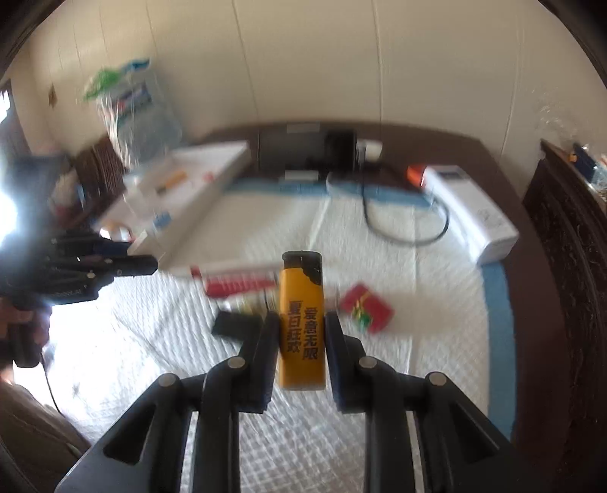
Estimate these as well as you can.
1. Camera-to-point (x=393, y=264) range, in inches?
9.1 inches
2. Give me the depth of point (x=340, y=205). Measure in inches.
11.9 inches
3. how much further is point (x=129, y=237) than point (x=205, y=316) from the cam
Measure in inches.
3.5 inches
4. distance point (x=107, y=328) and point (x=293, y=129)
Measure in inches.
15.8 inches
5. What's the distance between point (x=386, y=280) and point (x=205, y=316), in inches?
7.4 inches
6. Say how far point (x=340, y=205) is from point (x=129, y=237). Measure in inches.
13.4 inches
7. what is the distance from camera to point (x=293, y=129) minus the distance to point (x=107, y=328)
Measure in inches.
4.3 inches
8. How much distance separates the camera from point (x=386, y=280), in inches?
8.7 inches
